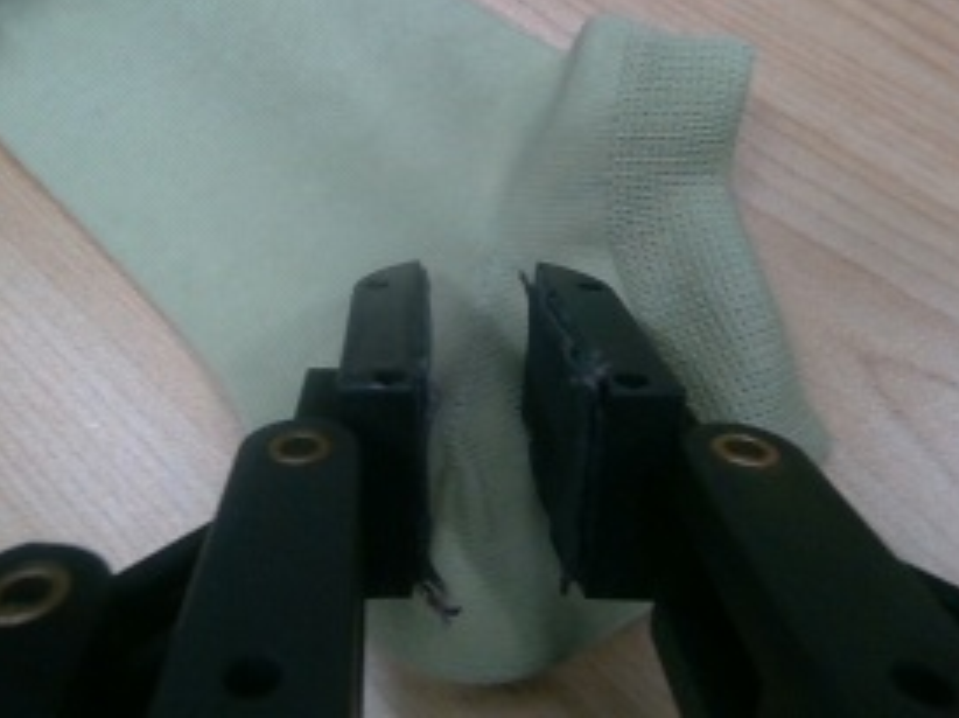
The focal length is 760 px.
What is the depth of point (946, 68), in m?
0.122
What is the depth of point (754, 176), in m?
0.120
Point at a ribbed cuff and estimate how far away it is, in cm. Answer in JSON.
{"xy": [677, 176], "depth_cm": 9.6}
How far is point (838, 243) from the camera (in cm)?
11.5
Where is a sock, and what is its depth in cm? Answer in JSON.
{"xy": [239, 103], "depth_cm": 11.8}
